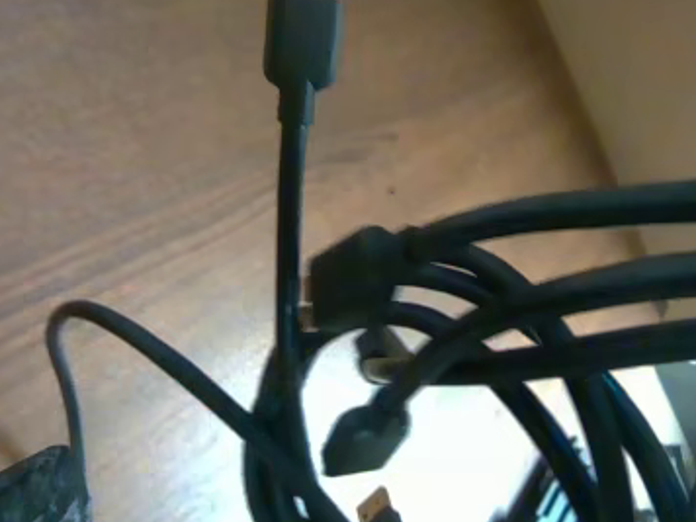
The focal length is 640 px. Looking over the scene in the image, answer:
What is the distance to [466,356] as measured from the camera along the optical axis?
107 millimetres

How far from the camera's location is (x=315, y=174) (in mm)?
460

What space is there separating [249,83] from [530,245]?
334mm

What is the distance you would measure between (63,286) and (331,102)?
0.797 feet

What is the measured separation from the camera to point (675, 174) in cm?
77.1

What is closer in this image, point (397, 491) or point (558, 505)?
point (397, 491)

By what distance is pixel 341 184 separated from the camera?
475 millimetres

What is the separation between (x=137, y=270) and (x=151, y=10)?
0.165 m

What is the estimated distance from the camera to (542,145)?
2.270 ft

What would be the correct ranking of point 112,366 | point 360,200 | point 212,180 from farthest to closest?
point 360,200, point 212,180, point 112,366

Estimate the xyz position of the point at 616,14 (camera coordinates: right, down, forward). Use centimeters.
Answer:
(32.0, -29.3, 72.9)

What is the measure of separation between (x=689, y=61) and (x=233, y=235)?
23.53 inches

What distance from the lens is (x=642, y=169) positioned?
79.1 centimetres

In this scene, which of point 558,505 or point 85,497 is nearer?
point 85,497

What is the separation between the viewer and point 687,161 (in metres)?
0.755

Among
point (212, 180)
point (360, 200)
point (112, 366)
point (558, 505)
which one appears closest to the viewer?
point (112, 366)

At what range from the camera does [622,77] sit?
0.756 metres

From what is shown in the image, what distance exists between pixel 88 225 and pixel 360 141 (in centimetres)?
22.4

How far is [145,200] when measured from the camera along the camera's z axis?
371 millimetres

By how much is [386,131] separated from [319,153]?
0.080 meters

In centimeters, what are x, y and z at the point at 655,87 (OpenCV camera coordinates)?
(37.3, -21.1, 73.9)

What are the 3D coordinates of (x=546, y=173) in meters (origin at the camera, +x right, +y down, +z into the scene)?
(0.219, -0.097, 0.685)

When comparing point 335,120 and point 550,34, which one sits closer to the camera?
point 335,120
